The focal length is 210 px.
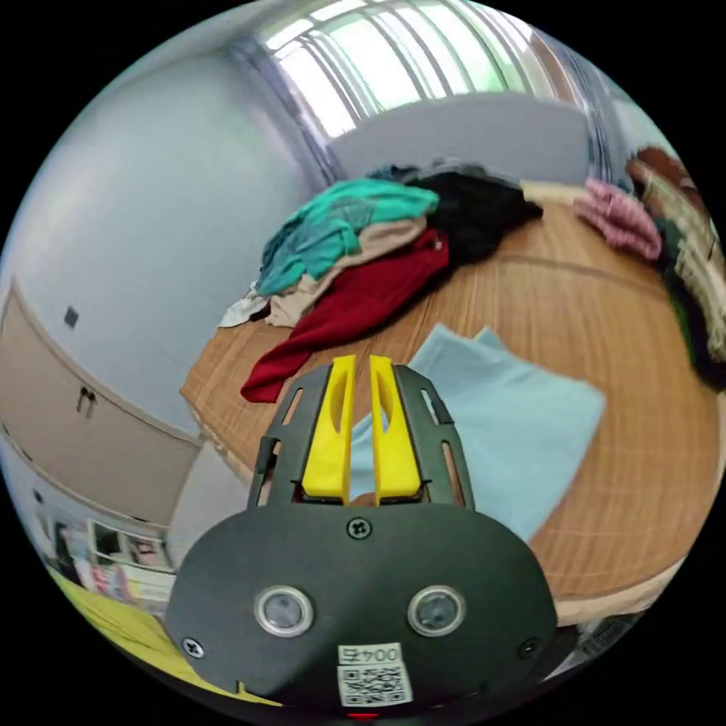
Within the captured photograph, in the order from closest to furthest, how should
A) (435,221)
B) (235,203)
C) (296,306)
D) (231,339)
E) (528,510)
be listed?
(528,510)
(435,221)
(296,306)
(231,339)
(235,203)

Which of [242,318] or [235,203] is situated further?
[235,203]

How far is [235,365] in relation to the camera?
869 mm

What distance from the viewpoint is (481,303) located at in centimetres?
55.7

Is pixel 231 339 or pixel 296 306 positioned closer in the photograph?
pixel 296 306

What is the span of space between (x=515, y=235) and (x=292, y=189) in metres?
2.765

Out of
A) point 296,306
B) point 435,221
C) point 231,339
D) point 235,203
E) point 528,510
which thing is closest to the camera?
point 528,510

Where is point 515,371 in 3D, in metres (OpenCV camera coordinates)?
(0.313, 0.004, 0.375)

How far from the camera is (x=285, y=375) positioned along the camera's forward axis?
687 mm

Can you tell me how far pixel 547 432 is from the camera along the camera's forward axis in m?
0.298

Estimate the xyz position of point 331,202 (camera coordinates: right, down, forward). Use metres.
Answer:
(-0.134, -0.664, 0.681)

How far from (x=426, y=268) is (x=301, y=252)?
0.496 metres

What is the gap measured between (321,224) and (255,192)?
6.948 ft

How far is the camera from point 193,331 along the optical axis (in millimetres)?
1660

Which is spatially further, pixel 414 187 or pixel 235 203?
pixel 235 203

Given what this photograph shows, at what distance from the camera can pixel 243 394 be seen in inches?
27.70

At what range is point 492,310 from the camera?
52.9cm

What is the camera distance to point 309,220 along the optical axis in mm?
753

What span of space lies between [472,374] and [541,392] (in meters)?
0.153

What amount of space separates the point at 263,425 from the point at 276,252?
88.5cm

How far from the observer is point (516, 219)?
0.649 meters

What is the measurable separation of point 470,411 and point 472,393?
0.124 feet

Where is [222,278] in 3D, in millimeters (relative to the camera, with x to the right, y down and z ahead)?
(-1488, -947, 1789)
